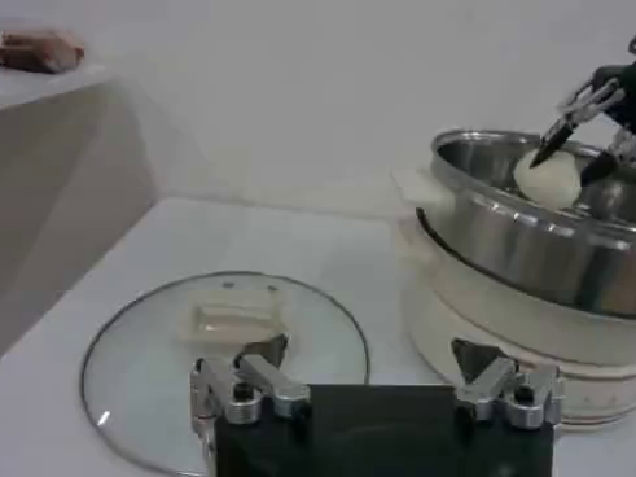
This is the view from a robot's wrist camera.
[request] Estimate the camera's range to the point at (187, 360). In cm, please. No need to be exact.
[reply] 45
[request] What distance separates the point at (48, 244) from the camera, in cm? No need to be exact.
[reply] 89
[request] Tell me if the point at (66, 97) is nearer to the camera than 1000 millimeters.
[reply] yes
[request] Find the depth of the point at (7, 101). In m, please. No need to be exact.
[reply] 0.50
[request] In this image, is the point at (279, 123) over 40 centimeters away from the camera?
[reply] yes
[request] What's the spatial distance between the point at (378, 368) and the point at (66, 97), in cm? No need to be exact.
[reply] 66
